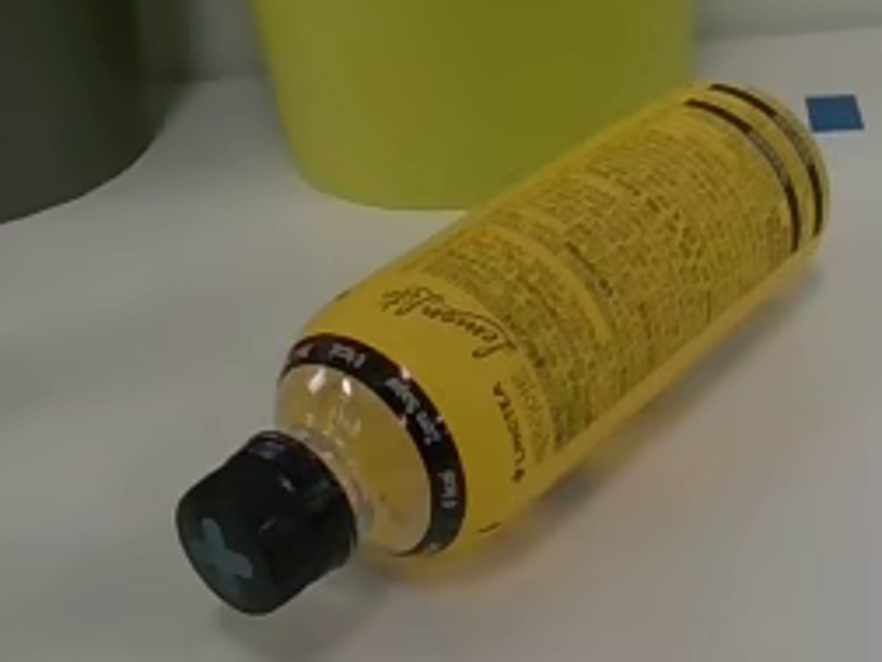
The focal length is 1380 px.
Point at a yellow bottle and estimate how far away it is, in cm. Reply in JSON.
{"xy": [449, 390], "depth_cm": 28.1}
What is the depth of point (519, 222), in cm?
31.7
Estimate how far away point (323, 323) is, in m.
0.295
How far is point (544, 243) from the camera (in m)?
0.311
